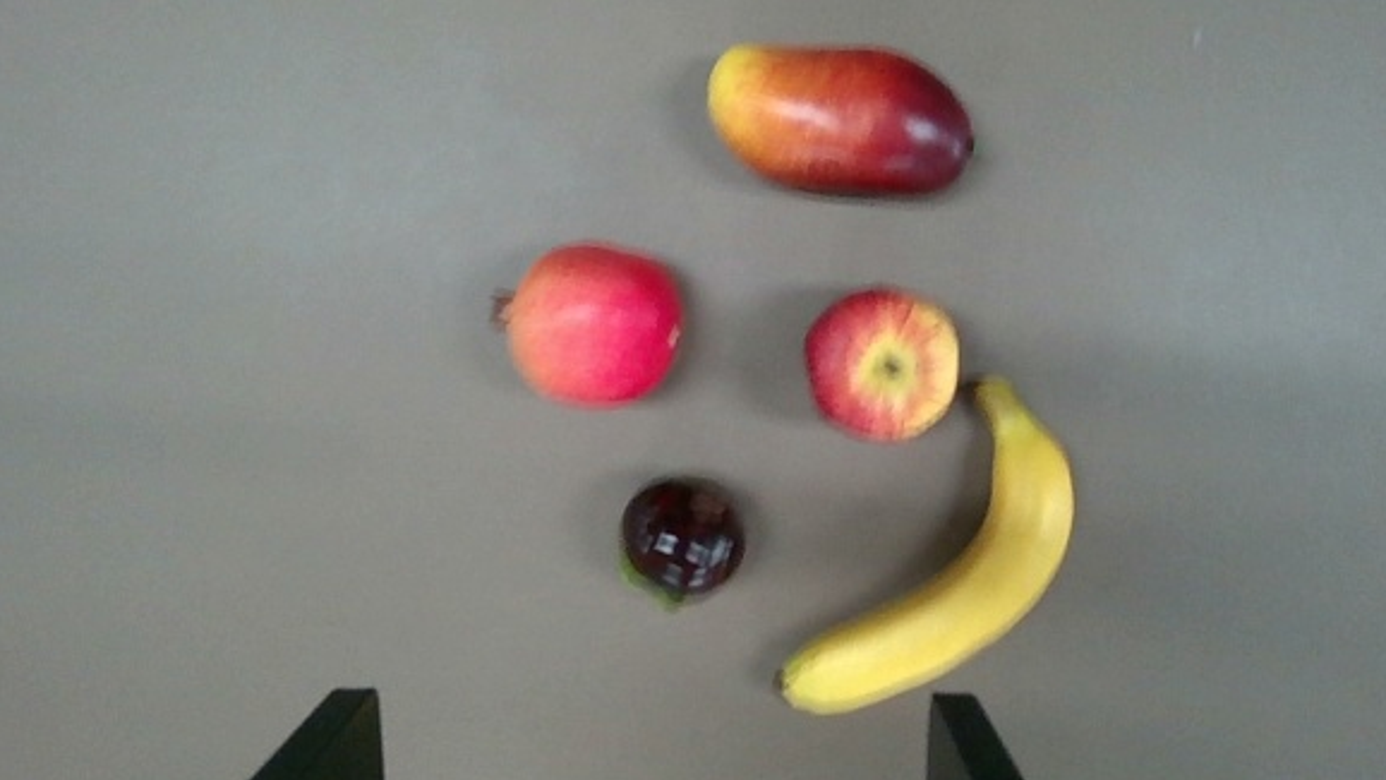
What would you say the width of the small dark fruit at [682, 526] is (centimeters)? Approximately 5.8 cm
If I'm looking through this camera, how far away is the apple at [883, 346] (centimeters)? Approximately 40.6 cm
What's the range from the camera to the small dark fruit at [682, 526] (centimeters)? Approximately 43.5 cm
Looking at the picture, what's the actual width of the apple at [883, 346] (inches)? Approximately 2.7 in
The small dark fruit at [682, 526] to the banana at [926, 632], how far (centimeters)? Approximately 13.1 cm
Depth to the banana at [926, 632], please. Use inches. Approximately 17.7 in
